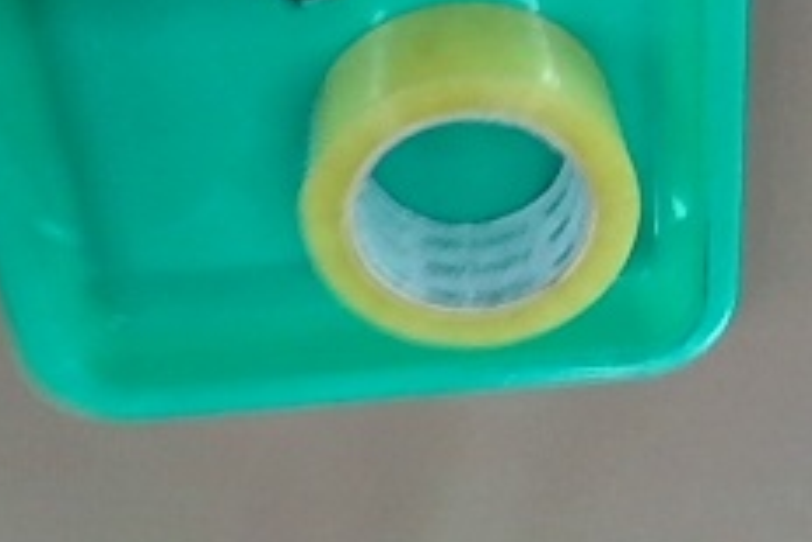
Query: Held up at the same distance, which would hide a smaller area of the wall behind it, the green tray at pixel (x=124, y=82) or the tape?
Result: the tape
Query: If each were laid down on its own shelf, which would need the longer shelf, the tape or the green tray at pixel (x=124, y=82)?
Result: the green tray
